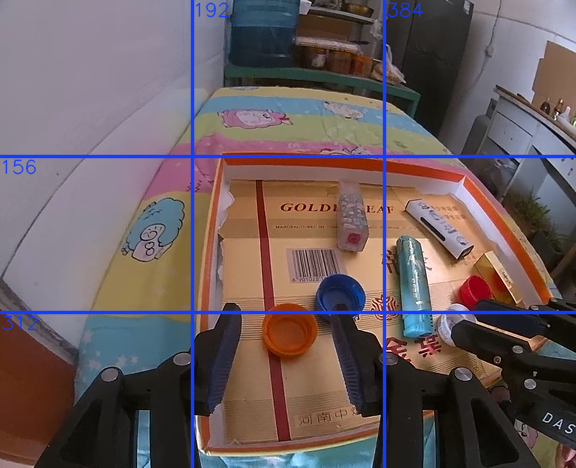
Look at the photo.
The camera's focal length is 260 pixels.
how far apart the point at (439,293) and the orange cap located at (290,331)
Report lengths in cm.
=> 12.3
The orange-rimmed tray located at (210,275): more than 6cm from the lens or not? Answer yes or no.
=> yes
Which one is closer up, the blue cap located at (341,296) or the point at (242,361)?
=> point at (242,361)
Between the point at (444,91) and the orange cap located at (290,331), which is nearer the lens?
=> orange cap located at (290,331)
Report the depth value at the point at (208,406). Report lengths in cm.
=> 6.1
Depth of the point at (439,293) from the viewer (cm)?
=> 17.2
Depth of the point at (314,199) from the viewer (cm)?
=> 23.8
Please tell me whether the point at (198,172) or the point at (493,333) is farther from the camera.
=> point at (198,172)
